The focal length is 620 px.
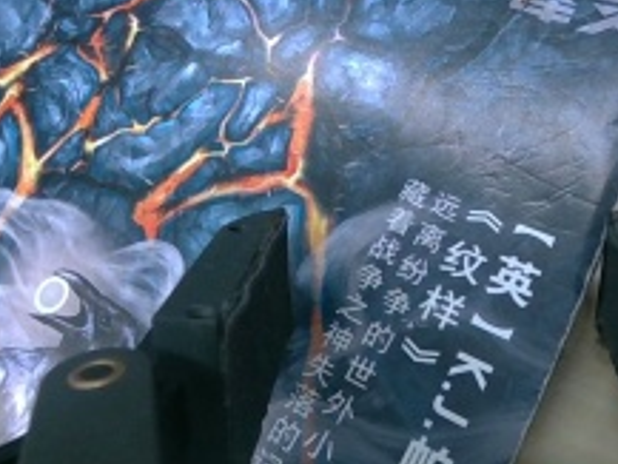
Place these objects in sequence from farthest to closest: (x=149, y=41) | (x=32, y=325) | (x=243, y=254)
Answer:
(x=149, y=41) → (x=32, y=325) → (x=243, y=254)

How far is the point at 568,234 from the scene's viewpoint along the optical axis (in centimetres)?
8.7

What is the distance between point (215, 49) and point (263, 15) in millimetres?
14

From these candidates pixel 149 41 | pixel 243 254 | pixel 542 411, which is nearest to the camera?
pixel 243 254

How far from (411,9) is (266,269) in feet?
0.219

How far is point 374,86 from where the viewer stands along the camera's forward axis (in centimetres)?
11.3

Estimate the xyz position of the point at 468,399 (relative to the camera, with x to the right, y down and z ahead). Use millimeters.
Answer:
(22, 23, 84)

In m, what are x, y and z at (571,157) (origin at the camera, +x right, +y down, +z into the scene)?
(0.041, -0.012, 0.092)

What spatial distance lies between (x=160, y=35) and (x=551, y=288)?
4.38 inches

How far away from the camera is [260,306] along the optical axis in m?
0.081

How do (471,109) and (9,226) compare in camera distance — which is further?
(9,226)

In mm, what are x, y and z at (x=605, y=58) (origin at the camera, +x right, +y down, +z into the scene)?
(49, -29, 97)

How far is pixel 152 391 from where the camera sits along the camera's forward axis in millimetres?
64

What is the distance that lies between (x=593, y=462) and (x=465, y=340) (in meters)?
0.037

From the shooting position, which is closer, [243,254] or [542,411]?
[243,254]

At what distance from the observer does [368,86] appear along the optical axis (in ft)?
0.373

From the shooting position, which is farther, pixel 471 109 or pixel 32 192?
pixel 32 192

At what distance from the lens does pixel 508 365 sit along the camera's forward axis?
3.29 inches

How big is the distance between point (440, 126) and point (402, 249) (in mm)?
23

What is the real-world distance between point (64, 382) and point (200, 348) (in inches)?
0.53

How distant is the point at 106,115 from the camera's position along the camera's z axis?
14.7 centimetres

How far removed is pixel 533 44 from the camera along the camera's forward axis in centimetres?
10.4

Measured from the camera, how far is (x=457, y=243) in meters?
0.093
